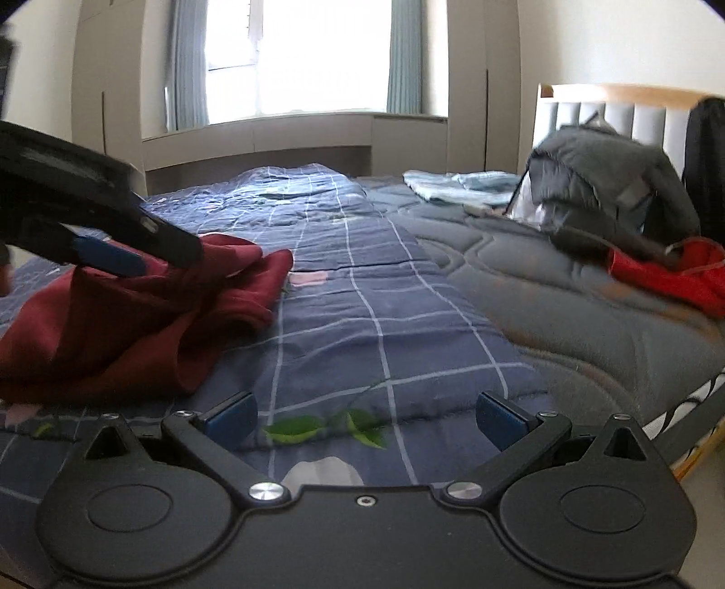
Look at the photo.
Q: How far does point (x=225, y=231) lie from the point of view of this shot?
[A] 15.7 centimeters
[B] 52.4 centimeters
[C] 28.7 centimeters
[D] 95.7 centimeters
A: B
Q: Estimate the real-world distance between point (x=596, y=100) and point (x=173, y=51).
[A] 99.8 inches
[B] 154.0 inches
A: A
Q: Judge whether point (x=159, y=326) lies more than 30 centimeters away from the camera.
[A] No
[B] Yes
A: A
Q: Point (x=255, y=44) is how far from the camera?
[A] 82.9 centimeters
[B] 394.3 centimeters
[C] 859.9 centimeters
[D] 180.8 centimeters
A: D
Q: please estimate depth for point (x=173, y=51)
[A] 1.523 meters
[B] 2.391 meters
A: A
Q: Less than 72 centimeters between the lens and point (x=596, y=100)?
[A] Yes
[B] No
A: B
